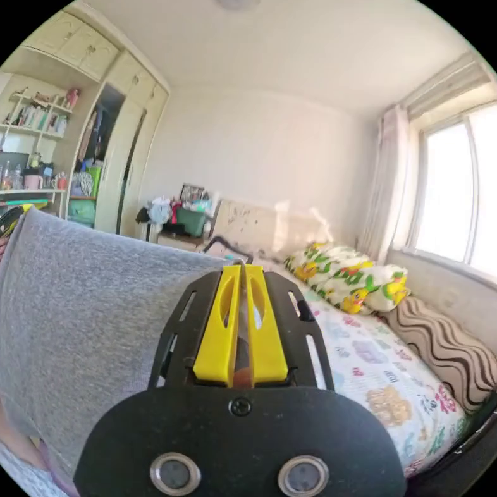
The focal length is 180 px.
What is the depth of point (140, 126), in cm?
215.9
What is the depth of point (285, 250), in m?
2.741
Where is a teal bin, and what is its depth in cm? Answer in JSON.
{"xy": [193, 222], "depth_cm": 248.0}
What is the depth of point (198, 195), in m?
2.752
